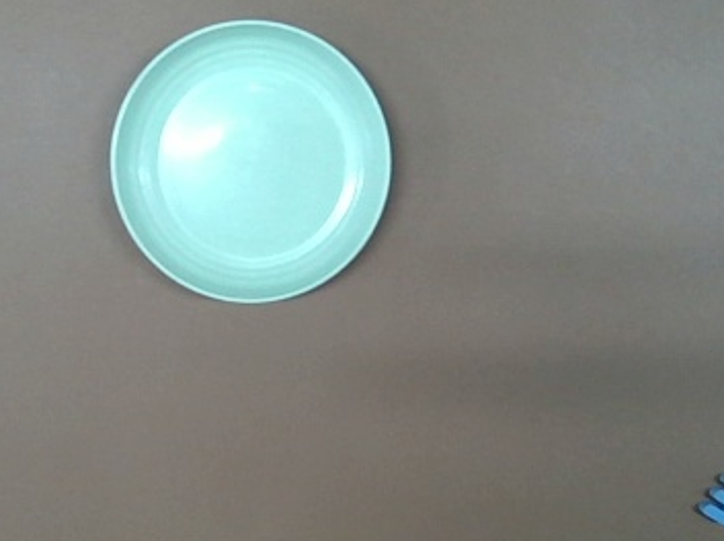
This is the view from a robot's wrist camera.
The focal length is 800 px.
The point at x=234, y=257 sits 0.590 m from the camera.
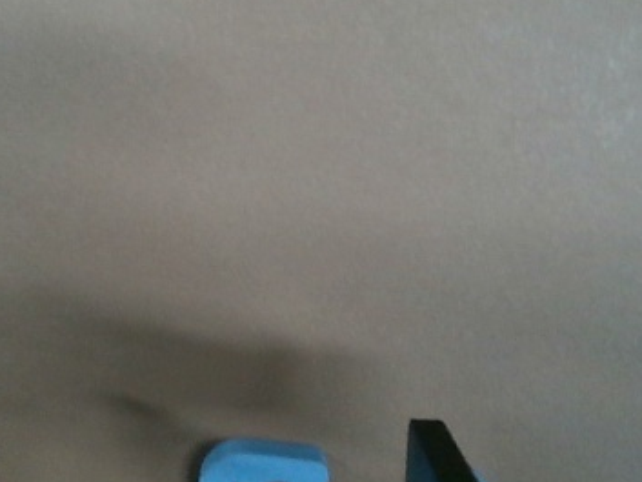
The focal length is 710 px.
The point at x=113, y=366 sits 0.182 m from the camera.
